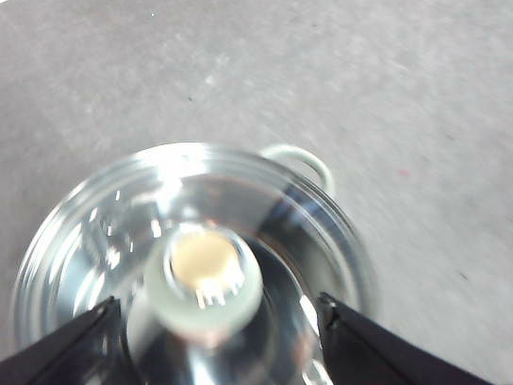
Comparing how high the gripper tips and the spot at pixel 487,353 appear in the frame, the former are higher.
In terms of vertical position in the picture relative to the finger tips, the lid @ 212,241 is further up.
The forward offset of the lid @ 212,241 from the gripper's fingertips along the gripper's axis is 11 centimetres.
